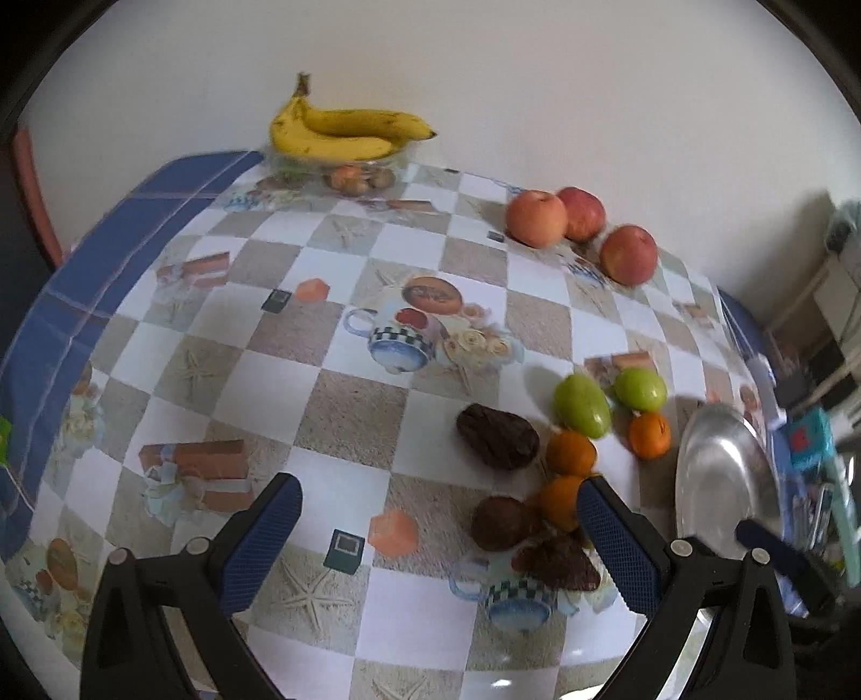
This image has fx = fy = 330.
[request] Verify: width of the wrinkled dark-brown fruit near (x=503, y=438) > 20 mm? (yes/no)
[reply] yes
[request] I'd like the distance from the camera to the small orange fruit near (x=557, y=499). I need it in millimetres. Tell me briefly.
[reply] Its depth is about 187 mm.
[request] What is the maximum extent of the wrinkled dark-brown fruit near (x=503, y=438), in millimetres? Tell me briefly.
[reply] It comes to about 56 mm.
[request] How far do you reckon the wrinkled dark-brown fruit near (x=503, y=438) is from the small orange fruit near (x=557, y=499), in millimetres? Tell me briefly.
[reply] Roughly 53 mm.
